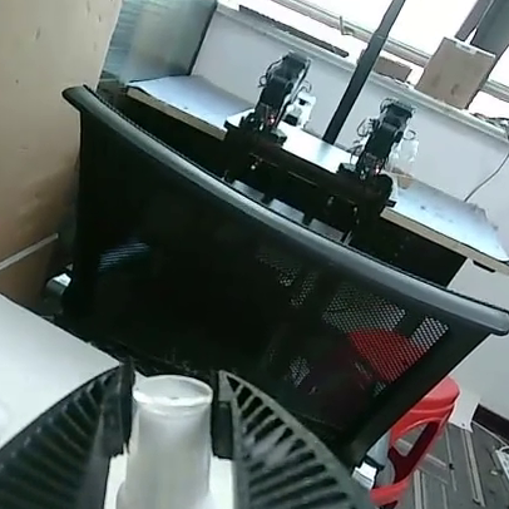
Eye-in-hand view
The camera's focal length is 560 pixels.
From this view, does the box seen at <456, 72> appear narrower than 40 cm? yes
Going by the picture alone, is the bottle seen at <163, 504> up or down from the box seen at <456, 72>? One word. down
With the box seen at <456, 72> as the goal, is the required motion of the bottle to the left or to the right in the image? right
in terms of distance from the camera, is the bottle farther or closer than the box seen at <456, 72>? closer
